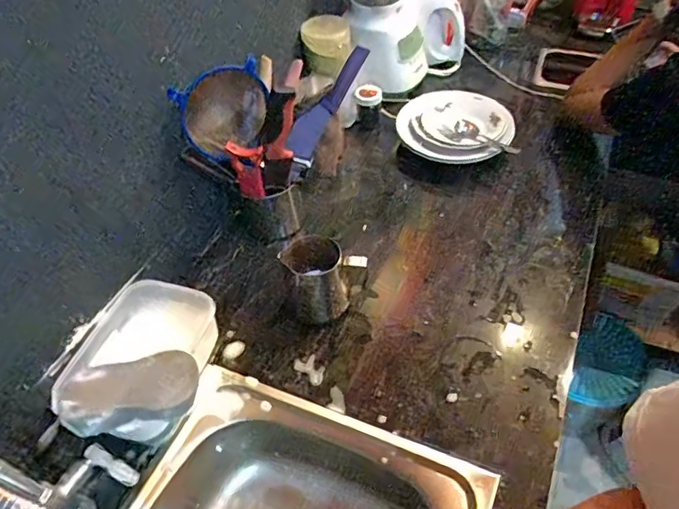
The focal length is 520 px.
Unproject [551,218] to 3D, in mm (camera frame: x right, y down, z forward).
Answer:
(373, -64, 890)

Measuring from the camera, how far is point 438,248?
0.858m

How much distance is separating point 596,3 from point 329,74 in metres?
0.958

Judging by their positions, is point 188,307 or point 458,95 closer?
point 188,307

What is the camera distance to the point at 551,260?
816 millimetres

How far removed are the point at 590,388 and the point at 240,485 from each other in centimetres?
98.9

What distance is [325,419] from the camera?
2.202 feet

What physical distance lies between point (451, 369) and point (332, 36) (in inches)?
24.88

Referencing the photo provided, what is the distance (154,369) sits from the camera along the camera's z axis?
59.9 cm

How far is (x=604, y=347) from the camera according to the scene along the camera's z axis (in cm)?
147.1

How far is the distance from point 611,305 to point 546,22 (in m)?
0.796

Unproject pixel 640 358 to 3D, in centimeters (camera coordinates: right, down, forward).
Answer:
(88.5, 30.6, 147.2)

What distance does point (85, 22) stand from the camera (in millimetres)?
633

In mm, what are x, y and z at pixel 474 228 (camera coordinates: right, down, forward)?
(231, -43, 873)

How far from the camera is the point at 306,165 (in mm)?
814

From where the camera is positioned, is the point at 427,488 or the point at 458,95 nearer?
the point at 427,488

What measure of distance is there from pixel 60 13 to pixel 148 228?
299mm

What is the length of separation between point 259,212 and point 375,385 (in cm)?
33.5

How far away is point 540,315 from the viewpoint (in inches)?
29.87

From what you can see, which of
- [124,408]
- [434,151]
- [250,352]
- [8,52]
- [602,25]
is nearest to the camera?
[124,408]

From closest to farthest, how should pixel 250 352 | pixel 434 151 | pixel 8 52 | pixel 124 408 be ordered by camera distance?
pixel 124 408, pixel 8 52, pixel 250 352, pixel 434 151

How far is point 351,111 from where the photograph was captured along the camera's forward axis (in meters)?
1.105
